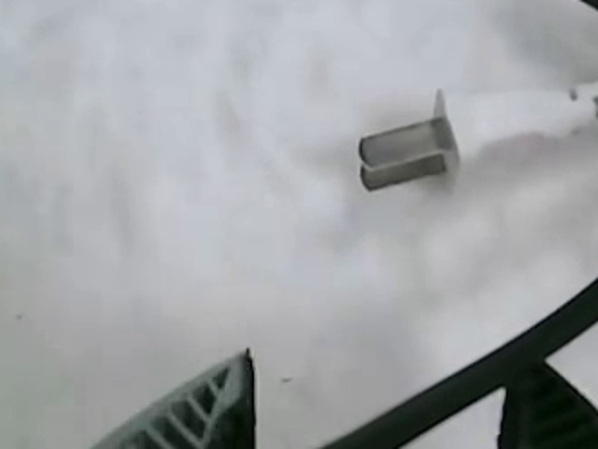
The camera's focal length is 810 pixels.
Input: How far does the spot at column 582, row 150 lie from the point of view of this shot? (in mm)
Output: 148 mm.
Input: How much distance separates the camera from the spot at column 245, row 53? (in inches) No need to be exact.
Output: 7 in.
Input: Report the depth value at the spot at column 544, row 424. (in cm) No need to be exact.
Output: 11 cm.
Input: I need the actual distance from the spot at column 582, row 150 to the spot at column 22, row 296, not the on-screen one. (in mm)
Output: 113 mm.
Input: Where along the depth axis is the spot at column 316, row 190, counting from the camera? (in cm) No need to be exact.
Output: 16 cm.
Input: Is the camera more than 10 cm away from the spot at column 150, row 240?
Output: Yep.
